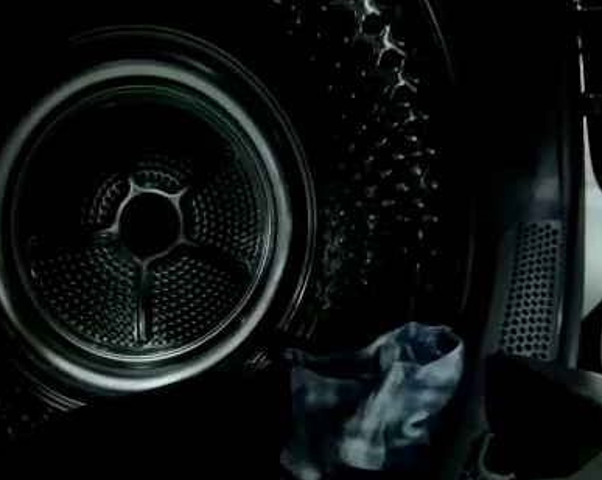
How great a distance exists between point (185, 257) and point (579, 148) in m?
0.498

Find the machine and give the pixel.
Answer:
(148, 224)

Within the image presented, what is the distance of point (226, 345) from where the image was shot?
0.401m

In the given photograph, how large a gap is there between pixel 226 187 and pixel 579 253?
0.475m

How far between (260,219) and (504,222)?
1.299ft

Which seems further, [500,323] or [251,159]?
[251,159]

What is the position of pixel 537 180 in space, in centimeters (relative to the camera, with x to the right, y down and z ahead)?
(17.7, -5.0, 11.8)

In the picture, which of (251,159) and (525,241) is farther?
(251,159)

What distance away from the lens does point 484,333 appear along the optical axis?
0.386 feet

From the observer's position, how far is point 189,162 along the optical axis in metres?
0.383

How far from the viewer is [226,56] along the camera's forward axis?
1.179 ft

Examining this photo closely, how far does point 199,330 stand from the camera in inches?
15.80

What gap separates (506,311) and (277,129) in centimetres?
44.8

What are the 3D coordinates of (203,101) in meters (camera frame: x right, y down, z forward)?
(-0.172, -0.222, 0.373)

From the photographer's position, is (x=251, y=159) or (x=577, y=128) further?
(x=251, y=159)

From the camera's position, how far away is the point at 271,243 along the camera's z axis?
470mm

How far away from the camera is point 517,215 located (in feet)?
0.449

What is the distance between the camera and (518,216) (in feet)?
0.445
